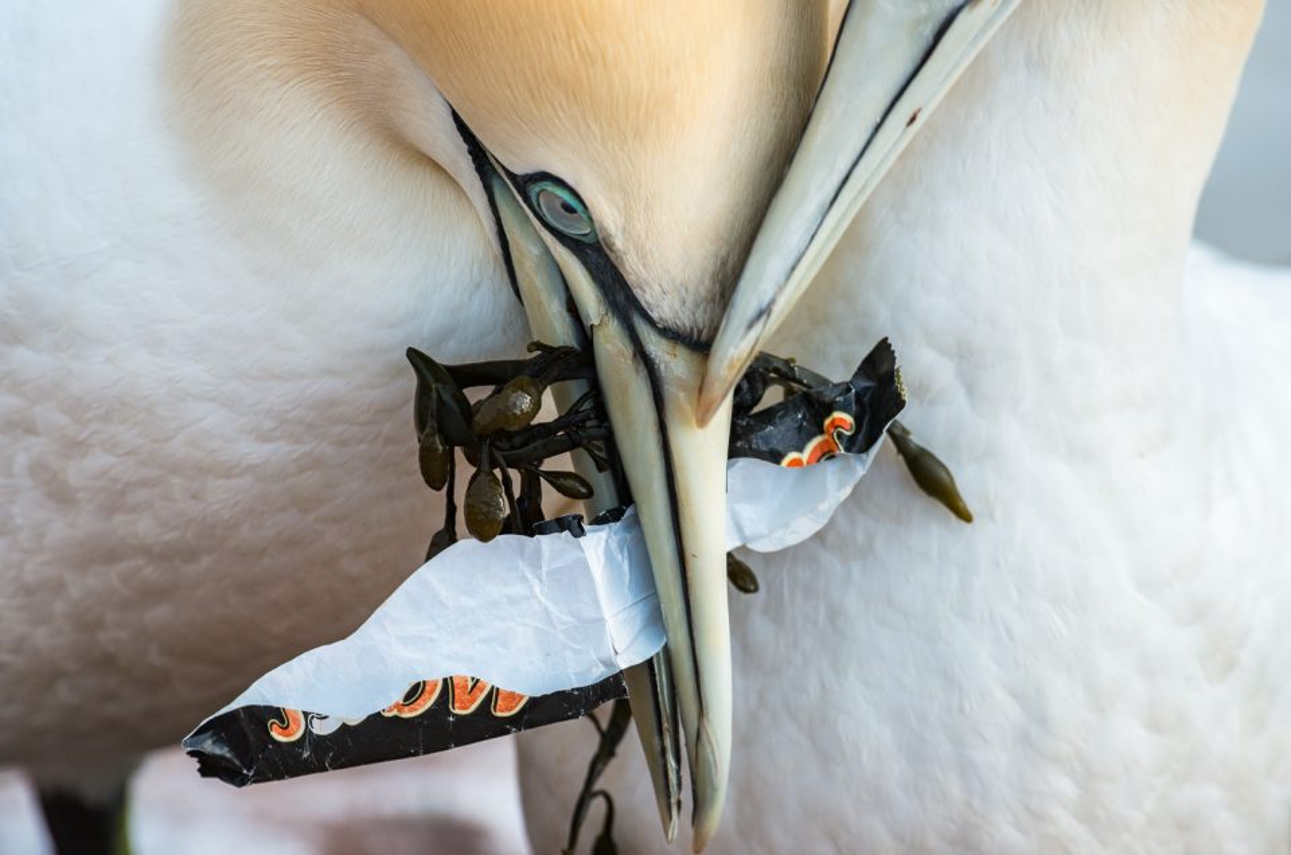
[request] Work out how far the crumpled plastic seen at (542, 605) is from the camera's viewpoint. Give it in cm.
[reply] 51.4 centimetres
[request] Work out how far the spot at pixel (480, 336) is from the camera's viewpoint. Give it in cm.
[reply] 56.0 centimetres
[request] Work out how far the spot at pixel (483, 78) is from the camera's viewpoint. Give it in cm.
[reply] 47.5 centimetres
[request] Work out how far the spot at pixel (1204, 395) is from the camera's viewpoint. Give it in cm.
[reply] 58.1 centimetres
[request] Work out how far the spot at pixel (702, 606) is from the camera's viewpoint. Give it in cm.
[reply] 49.3 centimetres
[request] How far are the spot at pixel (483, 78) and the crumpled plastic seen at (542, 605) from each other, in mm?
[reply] 104 millimetres
